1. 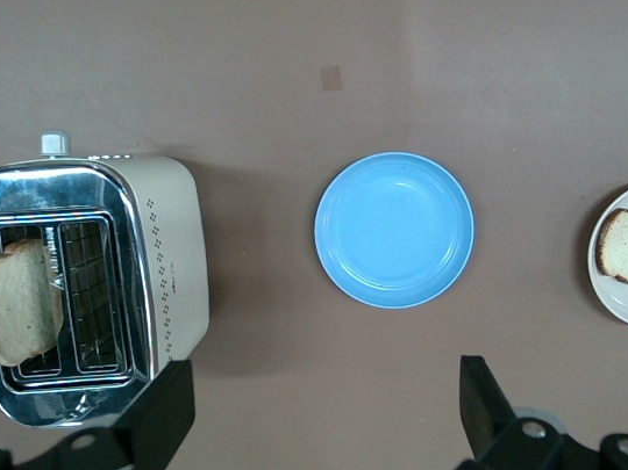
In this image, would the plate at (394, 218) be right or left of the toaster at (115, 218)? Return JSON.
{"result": "right"}
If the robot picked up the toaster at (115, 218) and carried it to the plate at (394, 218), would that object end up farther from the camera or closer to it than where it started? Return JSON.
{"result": "farther"}
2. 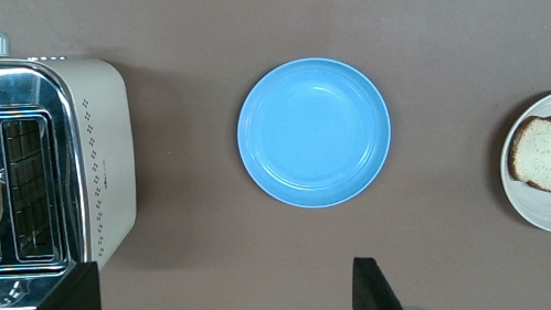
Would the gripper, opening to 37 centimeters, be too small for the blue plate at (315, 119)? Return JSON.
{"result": false}
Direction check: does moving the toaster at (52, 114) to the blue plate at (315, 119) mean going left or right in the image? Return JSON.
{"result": "right"}
